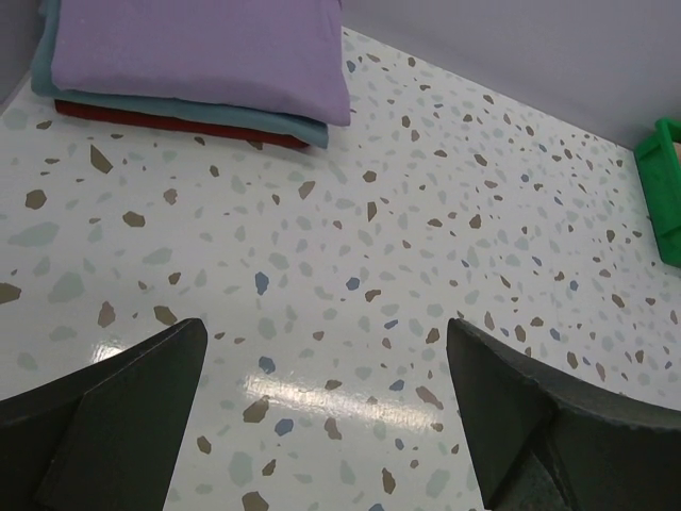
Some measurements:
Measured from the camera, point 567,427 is 70 mm away.
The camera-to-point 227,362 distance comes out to 338 mm.
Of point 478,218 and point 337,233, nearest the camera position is point 337,233.
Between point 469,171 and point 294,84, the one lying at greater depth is point 469,171.
